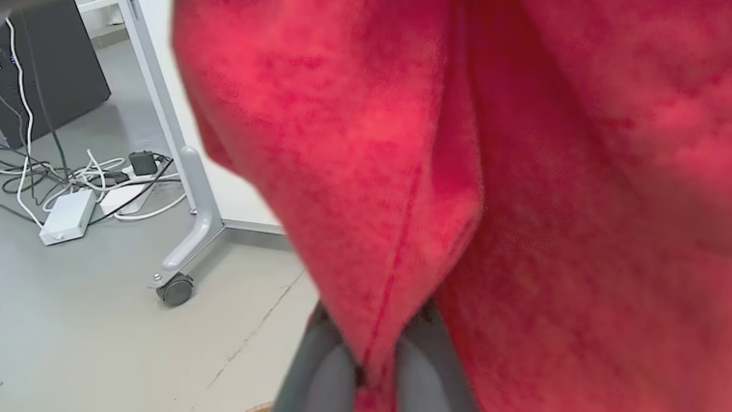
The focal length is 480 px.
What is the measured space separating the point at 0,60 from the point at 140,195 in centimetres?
81.3

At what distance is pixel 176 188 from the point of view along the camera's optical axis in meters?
1.285

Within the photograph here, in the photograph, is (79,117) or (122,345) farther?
(79,117)

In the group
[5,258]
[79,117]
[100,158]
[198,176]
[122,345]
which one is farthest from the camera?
[79,117]

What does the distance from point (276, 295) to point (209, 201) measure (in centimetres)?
24.4

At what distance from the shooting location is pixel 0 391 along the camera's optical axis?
0.759 m

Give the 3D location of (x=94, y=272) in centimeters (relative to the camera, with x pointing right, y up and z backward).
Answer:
(-58.2, -14.3, -101.0)

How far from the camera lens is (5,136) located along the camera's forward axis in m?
1.589

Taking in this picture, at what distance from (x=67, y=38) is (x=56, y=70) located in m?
0.154

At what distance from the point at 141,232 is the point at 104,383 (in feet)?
1.479

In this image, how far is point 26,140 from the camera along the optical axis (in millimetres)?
1638

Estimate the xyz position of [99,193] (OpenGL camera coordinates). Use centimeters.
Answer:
(-73.1, 3.4, -130.3)

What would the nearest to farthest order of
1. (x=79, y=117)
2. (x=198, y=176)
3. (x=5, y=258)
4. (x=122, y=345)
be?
(x=122, y=345)
(x=198, y=176)
(x=5, y=258)
(x=79, y=117)

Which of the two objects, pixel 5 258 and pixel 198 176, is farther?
pixel 5 258

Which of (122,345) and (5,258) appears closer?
(122,345)

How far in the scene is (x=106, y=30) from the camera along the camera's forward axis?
2.945 metres

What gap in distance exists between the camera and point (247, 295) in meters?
0.885

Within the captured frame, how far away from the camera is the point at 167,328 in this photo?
83.9cm

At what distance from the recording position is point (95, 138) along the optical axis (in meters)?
1.748

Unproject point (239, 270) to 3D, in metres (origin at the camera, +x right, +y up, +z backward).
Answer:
(-0.257, -0.131, -0.954)

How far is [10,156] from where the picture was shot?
5.252ft

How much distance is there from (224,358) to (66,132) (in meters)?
1.511

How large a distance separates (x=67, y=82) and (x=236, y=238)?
1376 millimetres
